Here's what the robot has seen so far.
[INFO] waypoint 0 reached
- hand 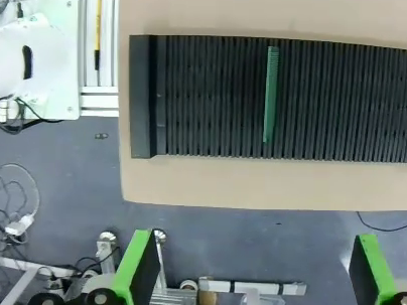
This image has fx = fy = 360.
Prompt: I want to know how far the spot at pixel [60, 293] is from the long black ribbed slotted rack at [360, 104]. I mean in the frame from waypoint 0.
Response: The vector from the spot at pixel [60, 293] to the long black ribbed slotted rack at [360, 104] has a length of 5.7 feet.

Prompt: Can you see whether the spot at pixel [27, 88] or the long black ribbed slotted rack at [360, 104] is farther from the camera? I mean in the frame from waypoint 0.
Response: Comparing how far the spot at pixel [27, 88] and the long black ribbed slotted rack at [360, 104] are from the camera, the farther is the spot at pixel [27, 88].

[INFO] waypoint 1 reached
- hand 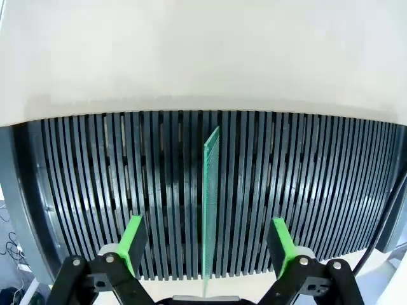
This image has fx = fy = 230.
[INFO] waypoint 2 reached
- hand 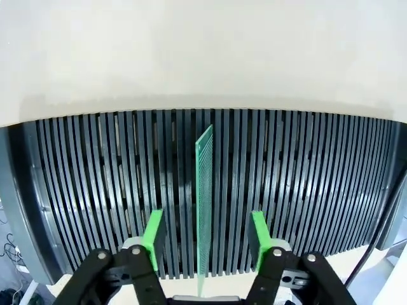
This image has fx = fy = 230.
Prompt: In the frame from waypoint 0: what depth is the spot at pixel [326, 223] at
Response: The estimated depth of the spot at pixel [326, 223] from the camera is 5.1 feet.

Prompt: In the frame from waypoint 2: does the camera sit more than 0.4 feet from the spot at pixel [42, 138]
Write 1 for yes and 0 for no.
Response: 1

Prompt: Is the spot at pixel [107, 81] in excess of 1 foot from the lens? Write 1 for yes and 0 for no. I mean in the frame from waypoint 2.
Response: 0

